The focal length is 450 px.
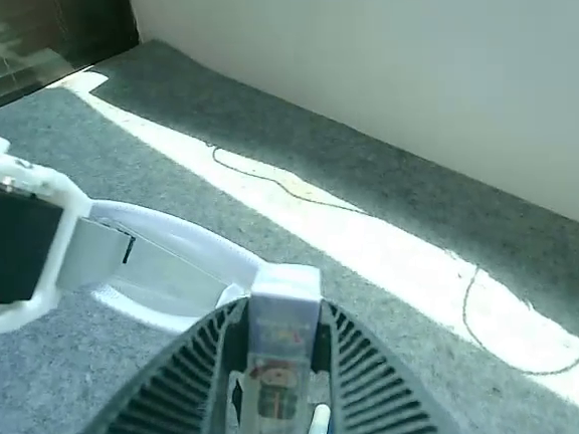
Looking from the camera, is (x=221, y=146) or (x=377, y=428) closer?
(x=377, y=428)

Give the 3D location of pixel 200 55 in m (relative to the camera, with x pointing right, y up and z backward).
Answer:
(-0.128, 0.233, -0.665)

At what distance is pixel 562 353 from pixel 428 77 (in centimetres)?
27.5

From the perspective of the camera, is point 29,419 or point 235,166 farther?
point 235,166

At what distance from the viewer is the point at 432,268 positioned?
15.62 inches

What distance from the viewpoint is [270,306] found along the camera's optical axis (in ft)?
0.378

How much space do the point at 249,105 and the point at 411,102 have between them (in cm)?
20.9

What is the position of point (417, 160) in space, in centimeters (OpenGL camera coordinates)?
(14.3, 6.3, -50.1)

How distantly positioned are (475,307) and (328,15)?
332mm

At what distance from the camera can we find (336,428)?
82mm

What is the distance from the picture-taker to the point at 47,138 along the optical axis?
0.542 meters

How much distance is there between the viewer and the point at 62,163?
1.671 ft

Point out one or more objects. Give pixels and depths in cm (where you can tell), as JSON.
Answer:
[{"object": "thin cable", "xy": [464, 307]}, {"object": "white rectangular eraser-like block", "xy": [281, 336], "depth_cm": 11.7}, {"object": "pouch", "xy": [164, 256]}]

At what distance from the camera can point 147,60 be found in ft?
2.194

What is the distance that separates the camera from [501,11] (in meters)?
0.374

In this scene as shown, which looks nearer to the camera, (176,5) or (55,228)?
(55,228)

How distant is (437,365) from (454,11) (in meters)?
0.300

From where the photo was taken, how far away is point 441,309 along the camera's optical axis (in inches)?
14.47
